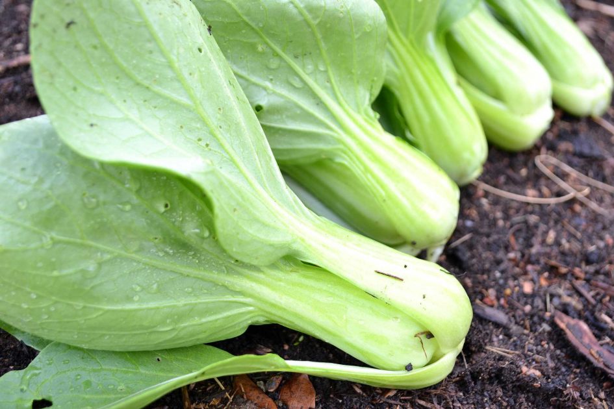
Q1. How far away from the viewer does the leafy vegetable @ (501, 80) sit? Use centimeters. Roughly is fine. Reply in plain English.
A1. 54cm or so.

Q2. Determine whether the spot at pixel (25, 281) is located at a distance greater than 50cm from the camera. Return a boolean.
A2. false

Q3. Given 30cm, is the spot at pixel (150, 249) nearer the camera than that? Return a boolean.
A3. false

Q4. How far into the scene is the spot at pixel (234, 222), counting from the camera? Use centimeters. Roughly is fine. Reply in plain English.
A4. The spot at pixel (234, 222) sits about 38cm away.

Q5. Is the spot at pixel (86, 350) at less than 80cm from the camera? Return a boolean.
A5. true

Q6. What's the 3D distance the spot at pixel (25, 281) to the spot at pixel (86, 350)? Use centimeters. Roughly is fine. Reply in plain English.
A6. About 5cm, straight-line.

